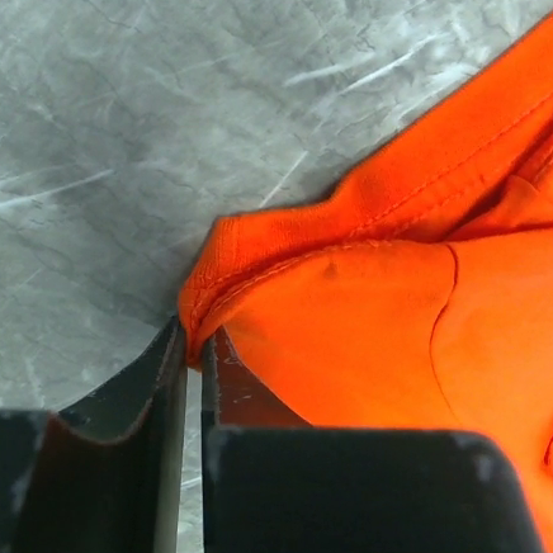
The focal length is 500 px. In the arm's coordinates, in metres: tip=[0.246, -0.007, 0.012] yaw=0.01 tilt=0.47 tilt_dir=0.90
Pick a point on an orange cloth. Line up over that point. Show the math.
Orange cloth: at (384, 318)
Spot straight below the gripper: (193, 319)
Error right in the picture ≈ 0.058 m
Error up in the picture ≈ -0.001 m
Picture right, in the arm's axes = (cos(yaw), sin(yaw)) = (cos(0.01), sin(0.01)) = (1.000, 0.010)
Picture up, in the arm's axes = (-sin(yaw), cos(yaw)) = (-0.010, 1.000)
Move = error right · picture right + error up · picture up = 0.058 · (1.000, 0.010) + (-0.001) · (-0.010, 1.000) = (0.058, 0.000) m
Target = tip + move = (0.246, -0.007) + (0.058, 0.000) = (0.304, -0.007) m
Distance to move = √(0.058² + 0.000²) = 0.058 m
Lined up to begin with (within 0.02 m)? 0.058 ≥ 0.02, so no
